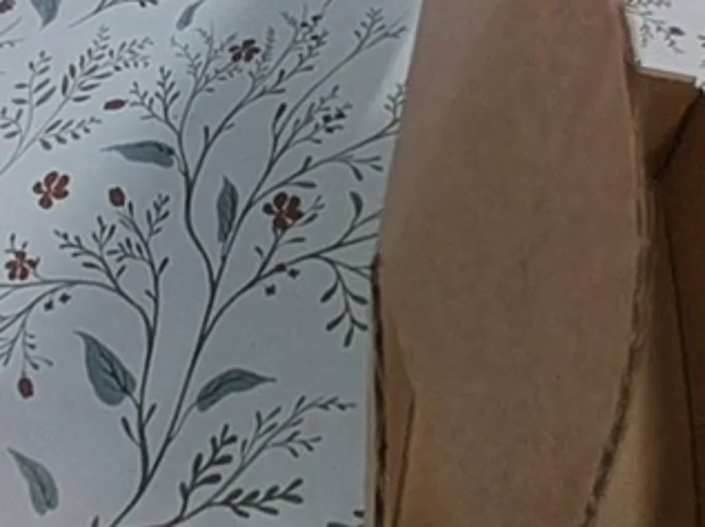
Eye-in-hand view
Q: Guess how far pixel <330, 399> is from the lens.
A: 9.7 inches.
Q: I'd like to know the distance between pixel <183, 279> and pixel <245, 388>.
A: 1.9 inches.
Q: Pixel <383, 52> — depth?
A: 12.8 inches.
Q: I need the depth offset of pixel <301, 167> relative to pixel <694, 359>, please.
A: 2.9 inches.
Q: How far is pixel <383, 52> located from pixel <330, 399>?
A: 6.3 inches.
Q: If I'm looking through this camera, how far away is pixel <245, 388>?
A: 9.8 inches.
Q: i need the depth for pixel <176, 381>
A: 9.8 inches.
